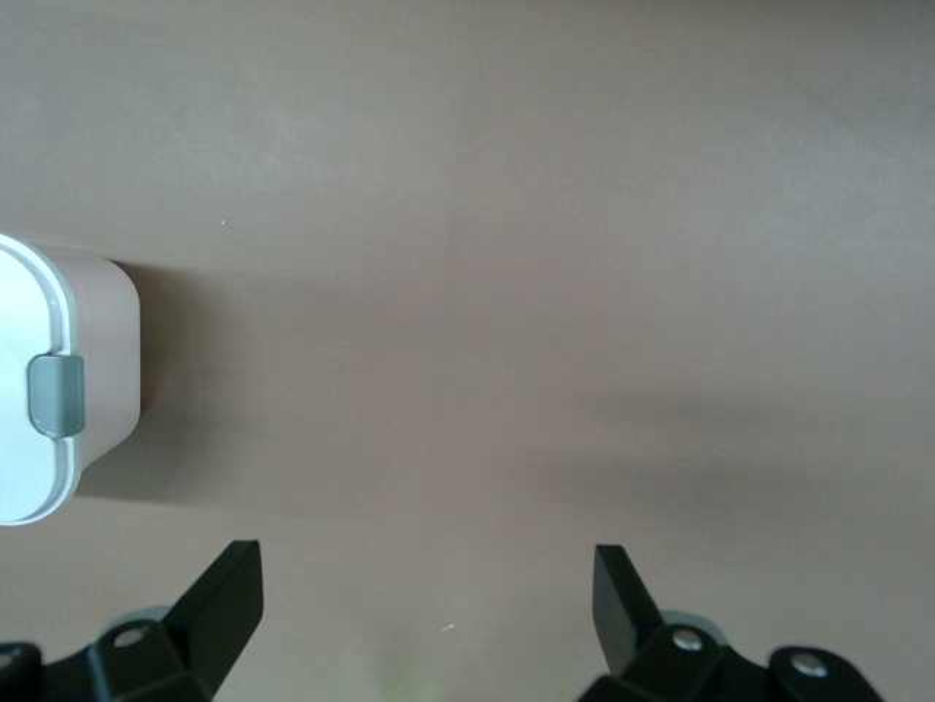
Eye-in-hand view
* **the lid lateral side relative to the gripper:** left
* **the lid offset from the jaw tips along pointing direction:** 26.3 centimeters
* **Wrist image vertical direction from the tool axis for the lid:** up
